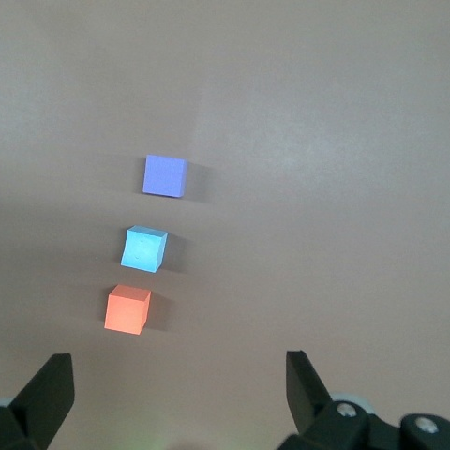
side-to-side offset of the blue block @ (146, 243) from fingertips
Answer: Left 7.9 cm
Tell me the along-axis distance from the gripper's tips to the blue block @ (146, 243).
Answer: 43.2 cm
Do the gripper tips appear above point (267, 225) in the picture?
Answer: No
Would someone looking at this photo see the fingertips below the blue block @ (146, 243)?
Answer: Yes
